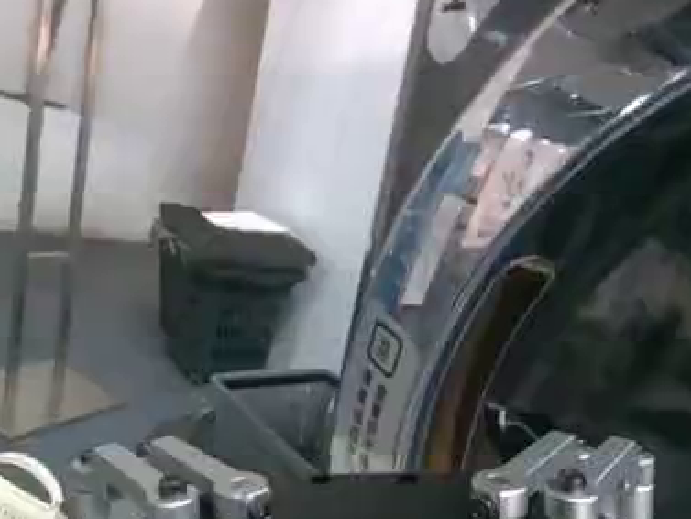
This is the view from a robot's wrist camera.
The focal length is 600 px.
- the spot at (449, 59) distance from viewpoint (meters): 0.3
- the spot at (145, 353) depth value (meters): 1.9
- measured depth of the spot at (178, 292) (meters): 1.7
